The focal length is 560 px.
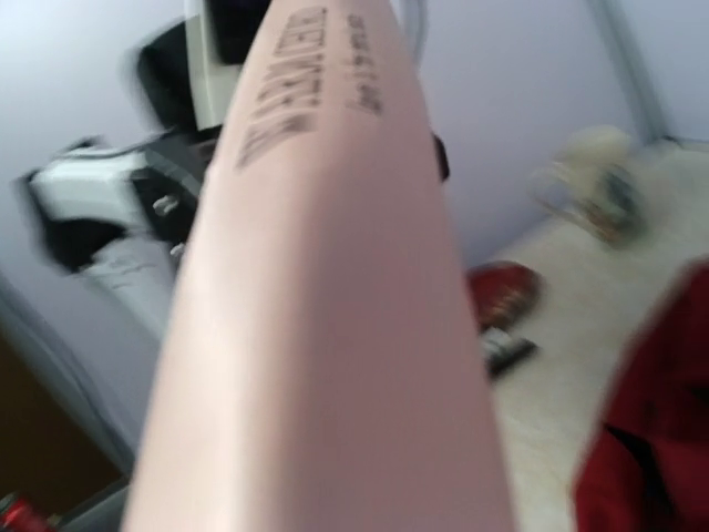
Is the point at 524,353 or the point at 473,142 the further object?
the point at 473,142

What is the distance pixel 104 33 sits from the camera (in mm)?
692

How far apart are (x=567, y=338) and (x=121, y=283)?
480mm

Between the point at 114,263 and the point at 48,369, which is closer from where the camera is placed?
the point at 114,263

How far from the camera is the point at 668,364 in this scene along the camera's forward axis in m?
0.416

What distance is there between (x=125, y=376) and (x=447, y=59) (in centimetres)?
67.5

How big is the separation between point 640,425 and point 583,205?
34.7 cm

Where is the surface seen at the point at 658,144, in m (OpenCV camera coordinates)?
(0.538, -0.212, 0.898)

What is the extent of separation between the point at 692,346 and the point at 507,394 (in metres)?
0.209

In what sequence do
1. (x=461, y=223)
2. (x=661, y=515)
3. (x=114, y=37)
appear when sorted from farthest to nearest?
1. (x=461, y=223)
2. (x=114, y=37)
3. (x=661, y=515)

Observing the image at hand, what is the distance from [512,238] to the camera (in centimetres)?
89.9

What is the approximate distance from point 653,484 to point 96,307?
0.724 metres

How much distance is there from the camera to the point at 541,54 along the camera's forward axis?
2.737 feet

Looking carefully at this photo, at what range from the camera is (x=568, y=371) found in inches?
21.43

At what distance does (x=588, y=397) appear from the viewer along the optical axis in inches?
19.63

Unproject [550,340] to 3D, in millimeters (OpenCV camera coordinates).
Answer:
(223, 83, 604)

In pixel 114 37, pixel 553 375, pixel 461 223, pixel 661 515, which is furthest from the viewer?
pixel 461 223

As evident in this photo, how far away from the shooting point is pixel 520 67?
0.831 m

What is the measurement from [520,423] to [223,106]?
39.9cm

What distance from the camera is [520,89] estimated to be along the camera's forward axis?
0.840 meters

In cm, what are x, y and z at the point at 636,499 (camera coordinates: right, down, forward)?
(18.7, 15.1, 32.8)

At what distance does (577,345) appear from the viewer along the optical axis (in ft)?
1.877

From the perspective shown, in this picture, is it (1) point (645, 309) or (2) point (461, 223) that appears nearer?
(1) point (645, 309)
